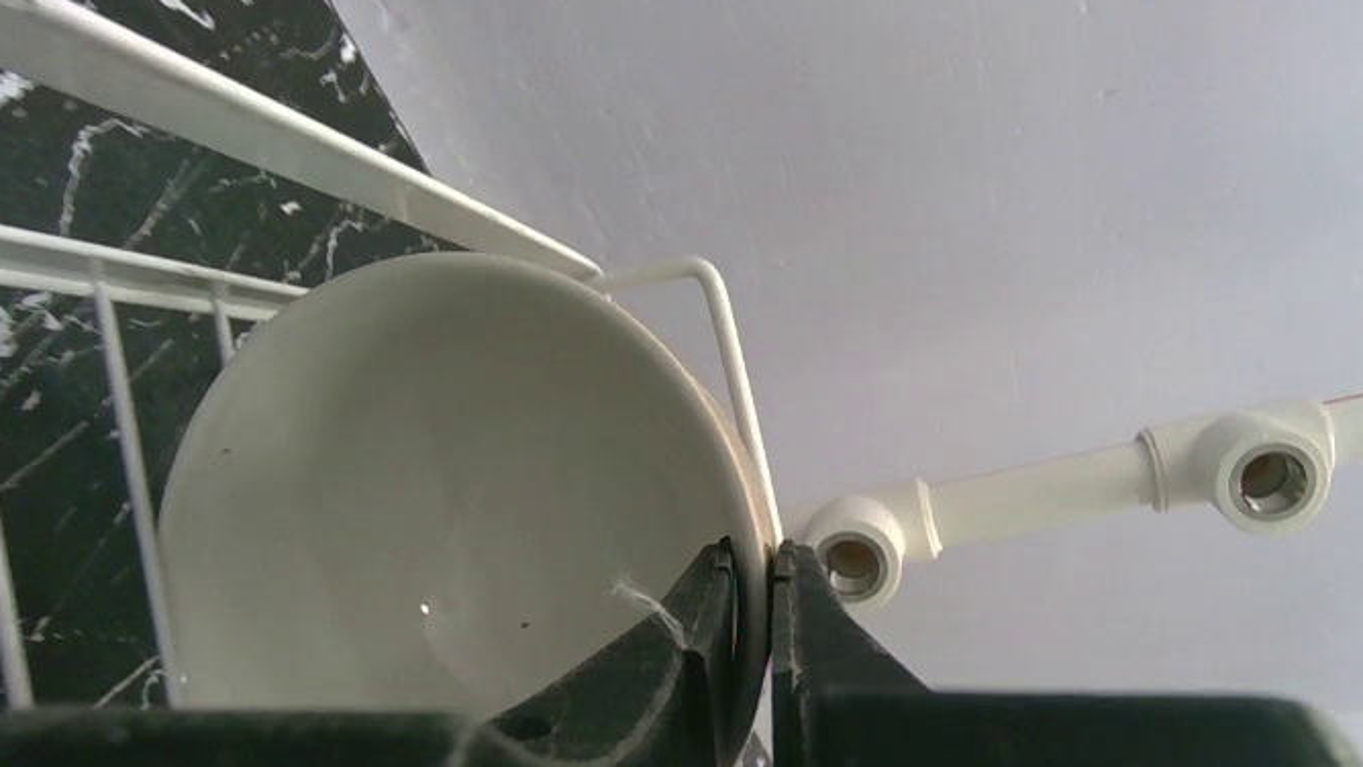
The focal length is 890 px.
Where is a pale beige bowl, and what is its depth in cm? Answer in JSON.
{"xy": [421, 490], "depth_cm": 16.1}
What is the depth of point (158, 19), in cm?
23.8
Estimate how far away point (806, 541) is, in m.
0.329
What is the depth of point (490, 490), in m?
0.162
